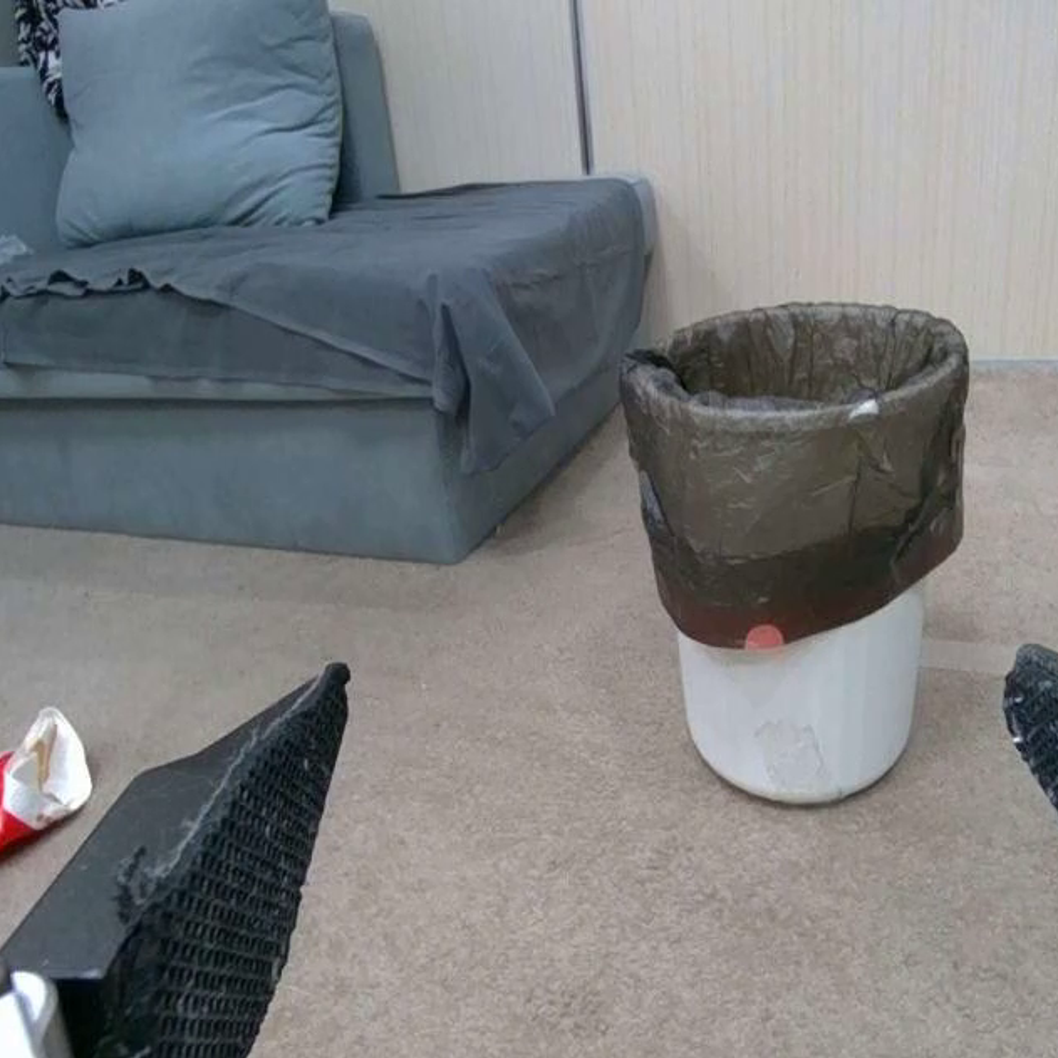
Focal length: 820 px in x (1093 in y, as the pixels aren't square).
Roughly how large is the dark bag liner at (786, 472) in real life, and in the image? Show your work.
True size ≈ 23.3 cm
Edges: (641, 497), (962, 443)
Size in pixels = sqrt((962 - 641)^2 + (497 - 443)^2) = 326 px
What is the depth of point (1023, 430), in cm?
120.9
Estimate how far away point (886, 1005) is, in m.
0.506
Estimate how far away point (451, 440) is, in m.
1.027
